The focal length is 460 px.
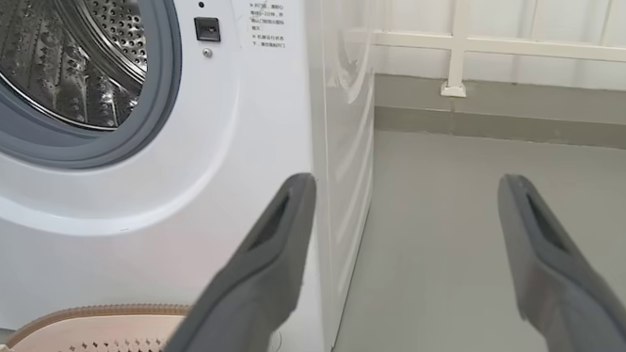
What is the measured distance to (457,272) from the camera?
822mm

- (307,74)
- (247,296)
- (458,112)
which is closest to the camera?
(247,296)

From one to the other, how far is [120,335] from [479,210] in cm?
70.5

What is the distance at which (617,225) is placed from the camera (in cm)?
90.2

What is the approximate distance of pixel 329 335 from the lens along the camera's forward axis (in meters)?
0.65

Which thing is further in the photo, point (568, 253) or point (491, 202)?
point (491, 202)

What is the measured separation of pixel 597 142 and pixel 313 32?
1103 millimetres

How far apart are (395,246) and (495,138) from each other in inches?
22.63

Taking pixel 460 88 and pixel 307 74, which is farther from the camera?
pixel 460 88

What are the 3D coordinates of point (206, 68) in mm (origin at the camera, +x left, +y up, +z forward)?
(103, 106, 471)

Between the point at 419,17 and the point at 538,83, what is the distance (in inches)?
18.19

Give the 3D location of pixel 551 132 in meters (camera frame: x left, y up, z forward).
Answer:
(-0.667, 0.122, 1.221)

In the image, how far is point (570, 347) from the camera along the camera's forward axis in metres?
0.07

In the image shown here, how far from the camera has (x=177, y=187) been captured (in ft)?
1.82

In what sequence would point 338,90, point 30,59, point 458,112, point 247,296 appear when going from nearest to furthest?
point 247,296 < point 338,90 < point 30,59 < point 458,112

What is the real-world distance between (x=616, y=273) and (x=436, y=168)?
1.596 feet

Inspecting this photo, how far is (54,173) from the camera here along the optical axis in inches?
23.32

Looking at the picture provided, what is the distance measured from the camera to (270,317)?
8.5cm

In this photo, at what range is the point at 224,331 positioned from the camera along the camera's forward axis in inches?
2.88

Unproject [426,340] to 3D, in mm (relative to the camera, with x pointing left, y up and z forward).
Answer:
(-172, -251, 704)

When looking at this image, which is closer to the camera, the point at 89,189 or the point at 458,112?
the point at 89,189

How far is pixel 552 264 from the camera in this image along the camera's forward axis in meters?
0.08

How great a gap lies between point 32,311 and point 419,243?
622 mm
